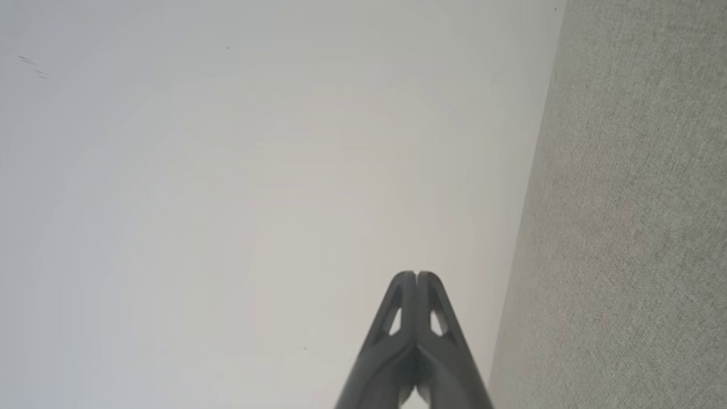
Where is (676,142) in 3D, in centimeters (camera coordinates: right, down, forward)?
(13.6, -2.8, 16.1)

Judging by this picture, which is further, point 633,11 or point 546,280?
point 546,280

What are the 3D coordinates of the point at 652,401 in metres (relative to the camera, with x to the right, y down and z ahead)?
(0.136, 0.092, 0.164)

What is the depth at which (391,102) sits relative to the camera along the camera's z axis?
56.5 cm

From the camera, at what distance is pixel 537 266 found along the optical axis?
0.31 meters

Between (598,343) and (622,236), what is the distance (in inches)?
2.61

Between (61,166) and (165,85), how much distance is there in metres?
0.19

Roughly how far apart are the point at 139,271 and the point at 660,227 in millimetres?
684

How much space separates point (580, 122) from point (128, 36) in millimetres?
534

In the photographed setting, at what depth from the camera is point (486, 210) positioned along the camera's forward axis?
0.61 metres

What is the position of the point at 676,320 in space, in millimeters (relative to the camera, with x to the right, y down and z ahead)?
(136, 50, 154)

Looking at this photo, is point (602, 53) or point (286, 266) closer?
point (602, 53)

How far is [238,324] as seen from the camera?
26.93 inches

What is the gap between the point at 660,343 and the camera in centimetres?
16.2

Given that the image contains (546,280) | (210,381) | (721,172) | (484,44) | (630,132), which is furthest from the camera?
(210,381)

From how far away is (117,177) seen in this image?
0.60m

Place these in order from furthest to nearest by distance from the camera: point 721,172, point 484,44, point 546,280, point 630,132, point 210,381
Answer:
point 210,381 → point 484,44 → point 546,280 → point 630,132 → point 721,172

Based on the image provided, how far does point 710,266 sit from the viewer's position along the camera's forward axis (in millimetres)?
138

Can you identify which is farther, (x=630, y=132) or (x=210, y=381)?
(x=210, y=381)

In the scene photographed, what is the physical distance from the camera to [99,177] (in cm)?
59.7

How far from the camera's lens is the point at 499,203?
601mm

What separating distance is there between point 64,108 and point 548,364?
64.5cm

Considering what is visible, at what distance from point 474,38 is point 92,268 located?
649 millimetres
